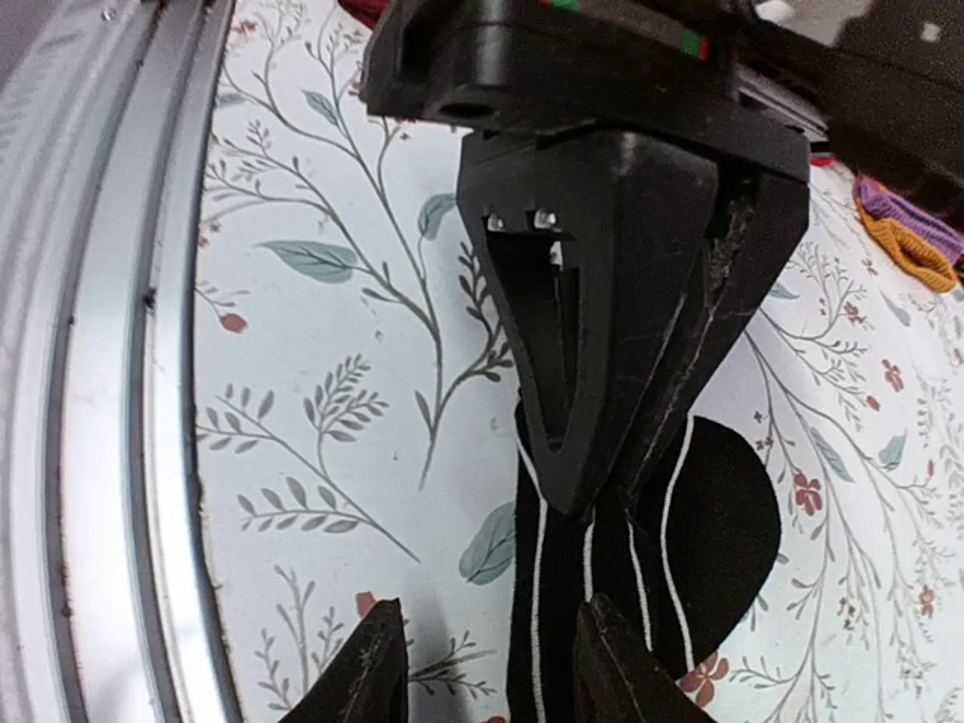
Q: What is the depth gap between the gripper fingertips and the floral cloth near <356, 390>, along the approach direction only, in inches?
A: about 2.3 in
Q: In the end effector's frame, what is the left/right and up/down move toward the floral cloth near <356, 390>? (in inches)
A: left: 1.4 in; up: 0.8 in
